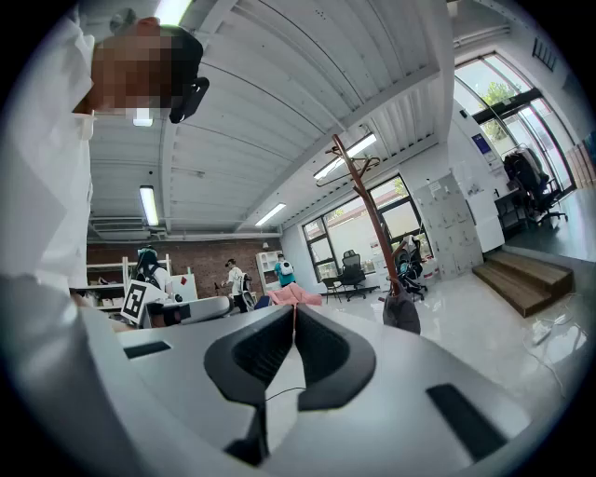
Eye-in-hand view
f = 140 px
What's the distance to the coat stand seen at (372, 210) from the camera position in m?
0.60 meters
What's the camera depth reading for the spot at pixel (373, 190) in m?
3.65 meters
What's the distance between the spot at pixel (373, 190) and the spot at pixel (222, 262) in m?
5.08 meters
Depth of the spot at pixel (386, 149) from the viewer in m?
2.56 meters
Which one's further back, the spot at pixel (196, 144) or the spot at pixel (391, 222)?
the spot at pixel (391, 222)
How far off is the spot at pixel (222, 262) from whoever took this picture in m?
4.13 meters
